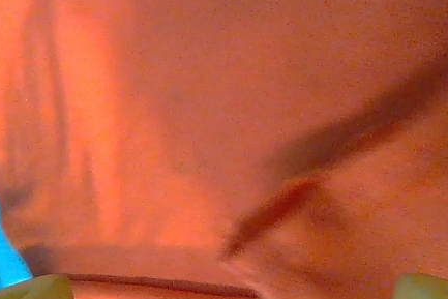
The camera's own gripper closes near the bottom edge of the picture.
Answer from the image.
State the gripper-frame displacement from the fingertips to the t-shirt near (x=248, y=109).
Right: 8 millimeters; up: 11 millimeters; forward: 91 millimeters.
